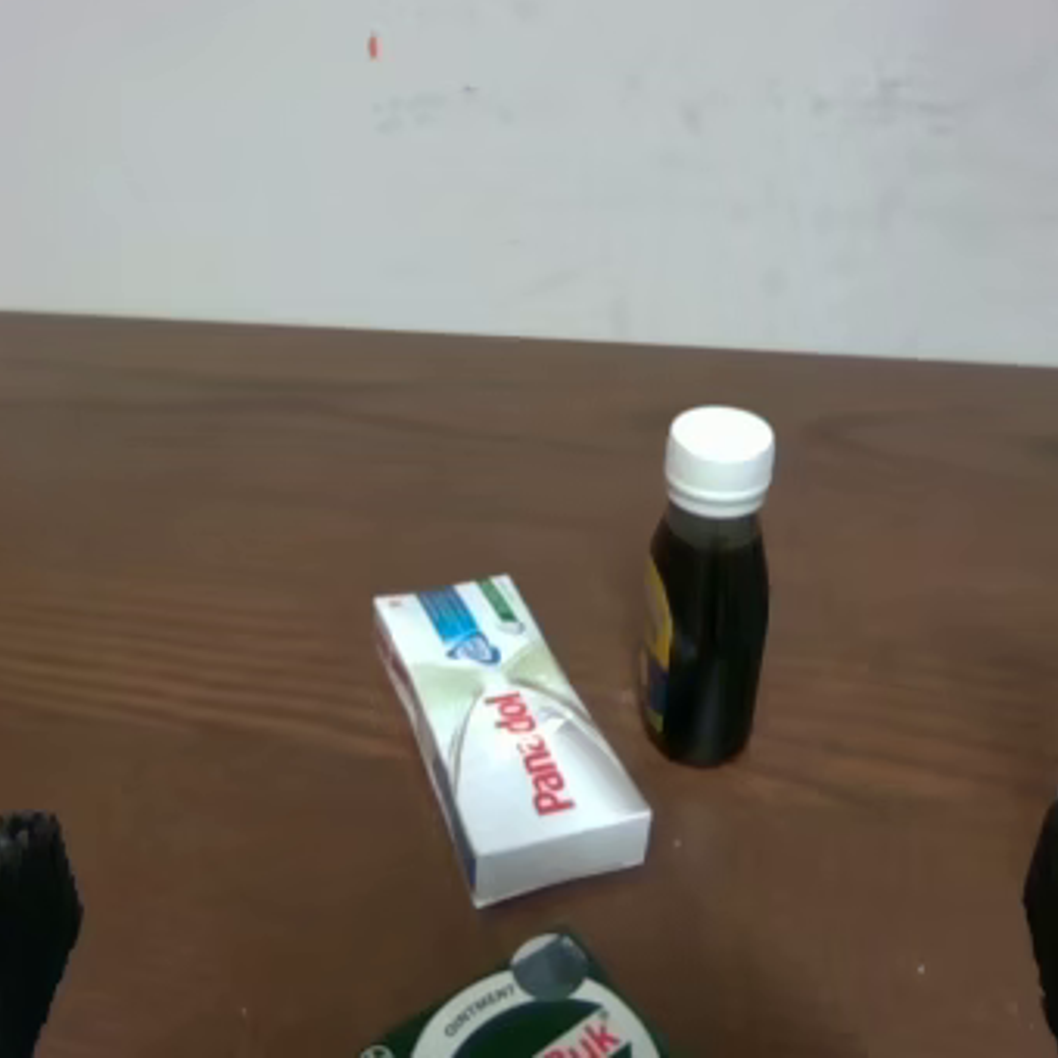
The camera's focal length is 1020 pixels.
1. Which of these is longer in real life, the white cap located at (723, 437) or the white Panadol box located at (536, 795)?
the white Panadol box
2. Which way along the image's horizontal axis does the white Panadol box located at (536, 795) need to go to meet the white cap located at (723, 437)? Reply with left or right.
right
3. The white Panadol box located at (536, 795) stays where it is. Does the white cap located at (723, 437) need to move up or down in the image to get there?
down
